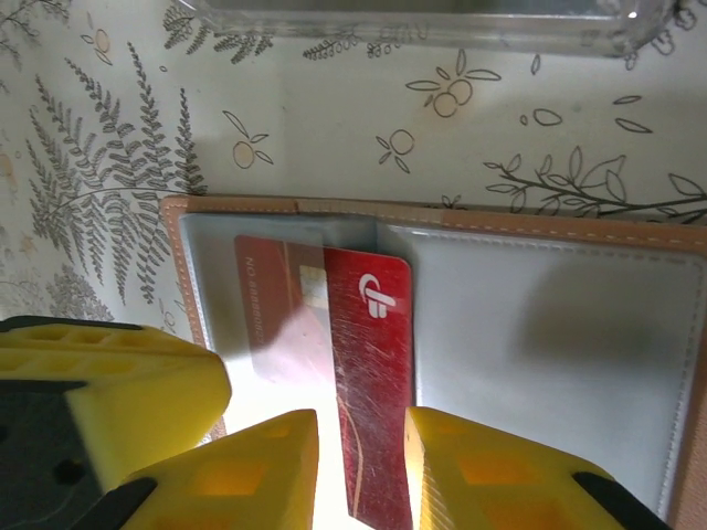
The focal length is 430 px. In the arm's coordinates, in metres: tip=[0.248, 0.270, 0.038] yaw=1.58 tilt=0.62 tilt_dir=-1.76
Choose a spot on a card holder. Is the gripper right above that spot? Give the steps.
Card holder: pixel (560, 326)
Spot straight below the gripper: (397, 393)
Error right in the picture ≈ 0.033 m
Error up in the picture ≈ 0.024 m
Picture right, in the arm's axes = (cos(yaw), sin(yaw)) = (cos(1.58), sin(1.58)) = (-0.009, 1.000)
Picture up, in the arm's axes = (-sin(yaw), cos(yaw)) = (-1.000, -0.009)
Move = error right · picture right + error up · picture up = 0.033 · (-0.009, 1.000) + 0.024 · (-1.000, -0.009) = (-0.024, 0.033) m
Target = tip + move = (0.248, 0.270) + (-0.024, 0.033) = (0.224, 0.303) m
Distance to move = √((-0.024)² + 0.033²) = 0.041 m
Lined up (within 0.02 m)? 0.041 ≥ 0.02, so no
